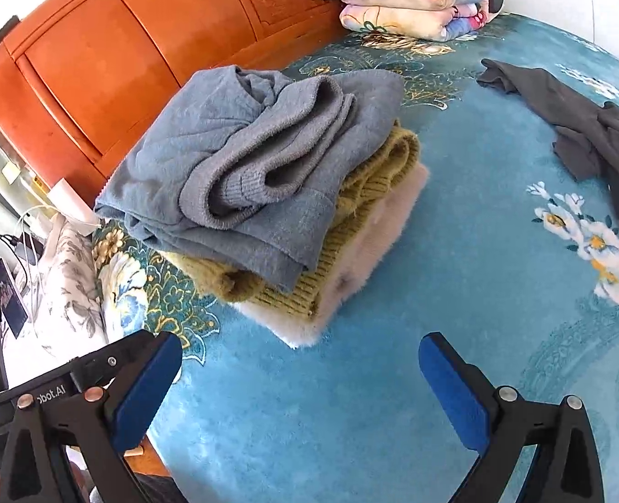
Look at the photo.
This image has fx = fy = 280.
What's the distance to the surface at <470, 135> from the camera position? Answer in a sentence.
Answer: The surface at <470, 135> appears at a camera distance of 13.4 inches.
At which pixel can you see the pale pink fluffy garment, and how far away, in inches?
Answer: <372, 250>, 8.7 inches
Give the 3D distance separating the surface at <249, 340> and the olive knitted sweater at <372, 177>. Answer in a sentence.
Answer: A string stretched from the surface at <249, 340> to the olive knitted sweater at <372, 177> would measure 7.8 inches.
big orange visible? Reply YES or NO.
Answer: NO
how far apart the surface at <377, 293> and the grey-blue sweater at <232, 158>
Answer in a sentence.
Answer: The actual distance between the surface at <377, 293> and the grey-blue sweater at <232, 158> is close to 7.2 inches.
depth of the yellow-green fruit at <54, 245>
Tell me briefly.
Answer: The camera can't see the yellow-green fruit from here.
